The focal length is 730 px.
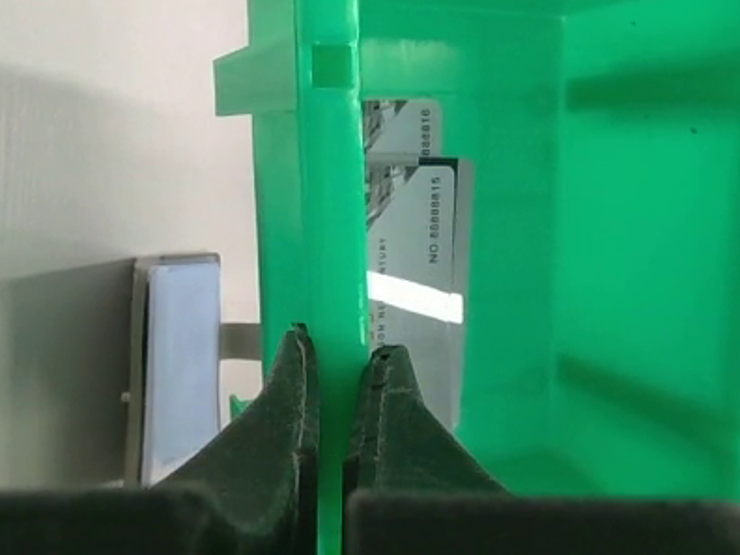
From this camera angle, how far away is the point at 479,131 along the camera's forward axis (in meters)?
0.222

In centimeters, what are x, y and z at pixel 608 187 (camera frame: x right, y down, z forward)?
(7.0, -2.6, 21.2)

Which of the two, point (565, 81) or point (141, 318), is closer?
point (565, 81)

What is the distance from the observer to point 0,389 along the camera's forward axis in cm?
25.9

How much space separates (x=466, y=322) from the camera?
0.230m

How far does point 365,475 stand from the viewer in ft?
0.266

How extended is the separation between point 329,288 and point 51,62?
0.665 feet

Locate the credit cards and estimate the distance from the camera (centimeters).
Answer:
[415, 247], 21.6 centimeters

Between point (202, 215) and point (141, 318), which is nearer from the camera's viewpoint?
point (141, 318)

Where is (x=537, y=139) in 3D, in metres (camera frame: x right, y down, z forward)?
(0.052, -0.043, 0.226)

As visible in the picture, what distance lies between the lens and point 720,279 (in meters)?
0.182

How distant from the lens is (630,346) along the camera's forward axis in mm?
211

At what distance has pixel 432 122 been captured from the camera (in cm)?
21.7

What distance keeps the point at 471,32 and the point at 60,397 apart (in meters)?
0.208

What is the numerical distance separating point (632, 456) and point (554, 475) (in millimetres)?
28

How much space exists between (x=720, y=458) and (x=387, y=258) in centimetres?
10.4

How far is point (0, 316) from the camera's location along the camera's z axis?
258 mm

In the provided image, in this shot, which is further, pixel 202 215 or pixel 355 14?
pixel 202 215
